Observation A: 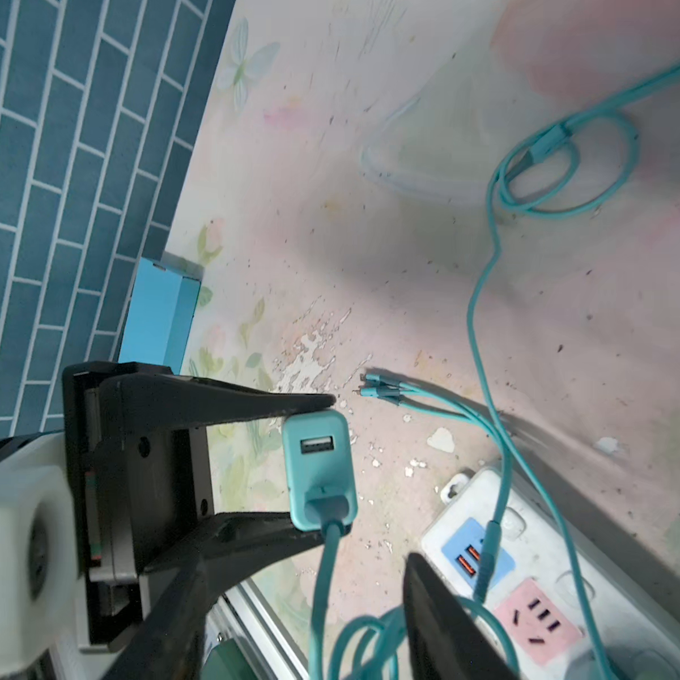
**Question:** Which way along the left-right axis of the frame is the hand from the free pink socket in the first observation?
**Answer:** left

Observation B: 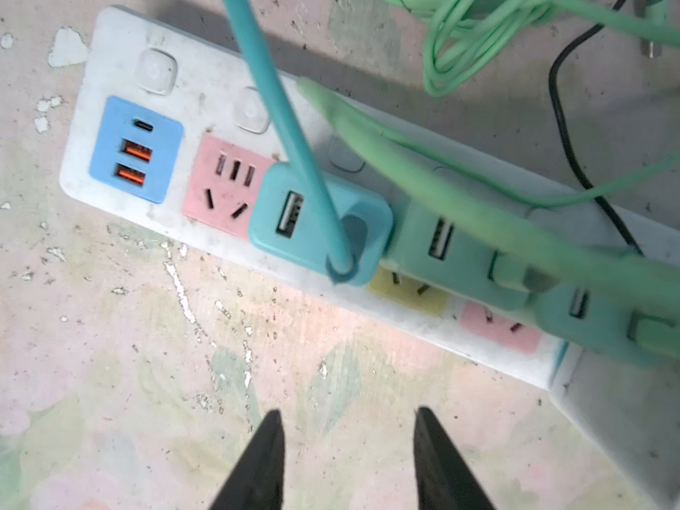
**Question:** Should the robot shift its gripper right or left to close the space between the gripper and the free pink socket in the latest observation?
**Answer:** left

